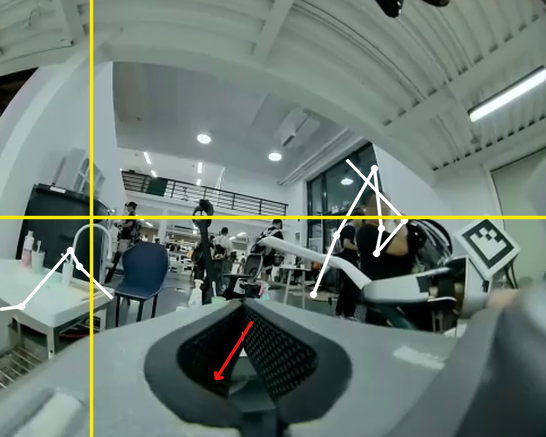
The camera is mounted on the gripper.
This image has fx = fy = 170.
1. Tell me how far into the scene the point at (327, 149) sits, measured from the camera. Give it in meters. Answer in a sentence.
Seen from the camera, the point at (327, 149) lies at a depth of 4.83 m.
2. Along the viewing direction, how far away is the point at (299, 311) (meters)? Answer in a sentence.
The distance between the lens and the point at (299, 311) is 0.09 m.
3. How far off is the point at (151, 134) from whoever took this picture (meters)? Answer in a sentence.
The distance from the camera to the point at (151, 134) comes out to 4.15 m.
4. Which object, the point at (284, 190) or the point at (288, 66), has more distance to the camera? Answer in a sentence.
Of the point at (284, 190) and the point at (288, 66), the one farther from the camera is the point at (284, 190).
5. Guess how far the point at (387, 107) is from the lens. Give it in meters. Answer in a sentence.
The camera is separated from the point at (387, 107) by 1.56 m.
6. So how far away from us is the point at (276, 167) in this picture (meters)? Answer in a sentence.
In camera coordinates, the point at (276, 167) has a depth of 6.01 m.
